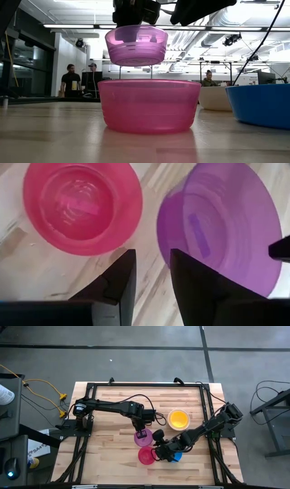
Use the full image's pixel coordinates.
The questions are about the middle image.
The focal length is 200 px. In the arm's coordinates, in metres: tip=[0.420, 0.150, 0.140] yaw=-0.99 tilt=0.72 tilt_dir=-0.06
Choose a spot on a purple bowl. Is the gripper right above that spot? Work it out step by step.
Purple bowl: pixel (226, 221)
Where the gripper would land: (88, 261)
Offset right in the image ≈ 0.107 m
Offset up in the image ≈ 0.037 m
Image right, in the arm's axes = (cos(yaw), sin(yaw)) = (cos(-0.99), sin(-0.99)) = (0.549, -0.836)
Image up, in the arm's axes = (-sin(yaw), cos(yaw)) = (0.836, 0.549)
Move = offset right × image right + offset up × image up = 0.107 × (0.549, -0.836) + 0.037 × (0.836, 0.549) = (0.090, -0.069) m
Target = tip + move = (0.420, 0.150) + (0.090, -0.069) = (0.510, 0.081) m
Length of the move = √(0.090² + (-0.069)²) = 0.113 m
Lined up (within 0.02 m)? 0.113 ≥ 0.02, so no
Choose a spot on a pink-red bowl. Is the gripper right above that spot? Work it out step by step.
Pink-red bowl: pixel (81, 203)
Where the gripper would land: (88, 261)
Offset right in the image ≈ -0.013 m
Offset up in the image ≈ 0.066 m
Image right, in the arm's axes = (cos(yaw), sin(yaw)) = (cos(-0.99), sin(-0.99)) = (0.549, -0.836)
Image up, in the arm's axes = (-sin(yaw), cos(yaw)) = (0.836, 0.549)
Move = offset right × image right + offset up × image up = -0.013 × (0.549, -0.836) + 0.066 × (0.836, 0.549) = (0.048, 0.047) m
Target = tip + move = (0.420, 0.150) + (0.048, 0.047) = (0.468, 0.197) m
Length of the move = √(0.048² + 0.047²) = 0.067 m
Lined up (within 0.02 m)? 0.067 ≥ 0.02, so no
